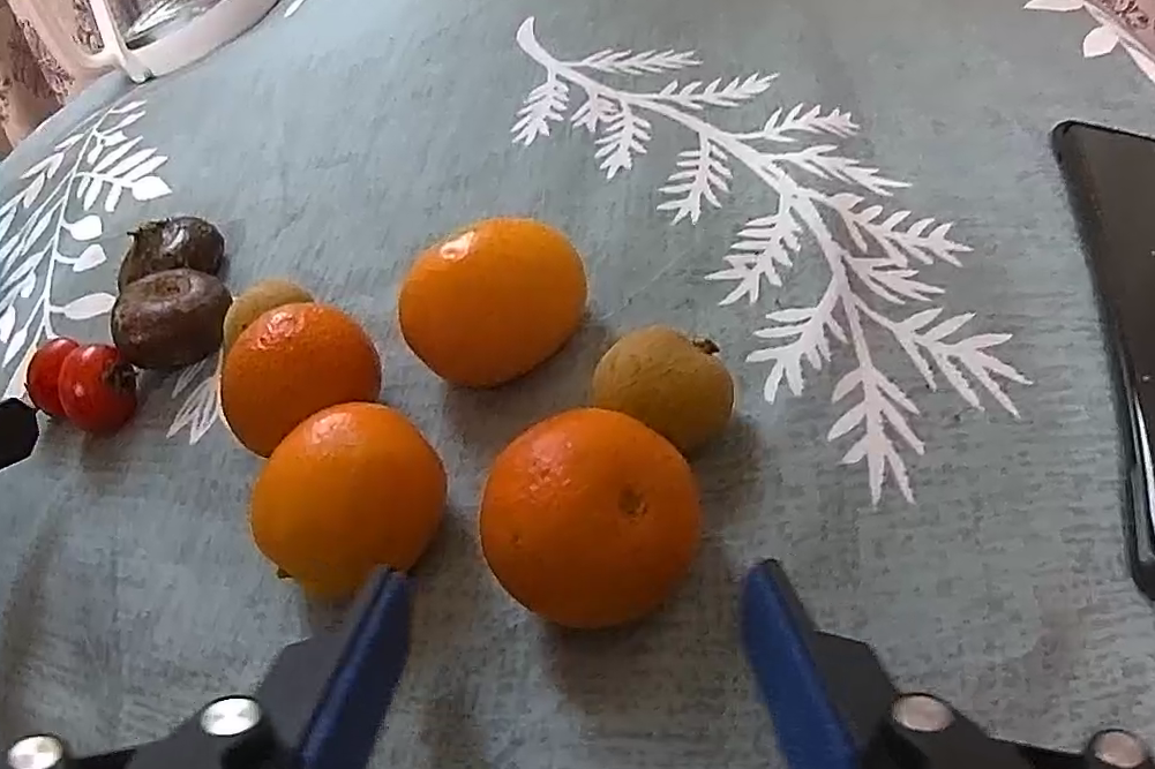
Operator: How wide is the big orange at <585, 505>, so I know how far to open the claw? Give it in centimeters.
Robot: approximately 4 cm
Operator: If you measured straight from the small yellow-brown fruit at <662, 375> to the big orange at <585, 505> with a ruler, what would you get? Give it in centimeters.
Robot: approximately 4 cm
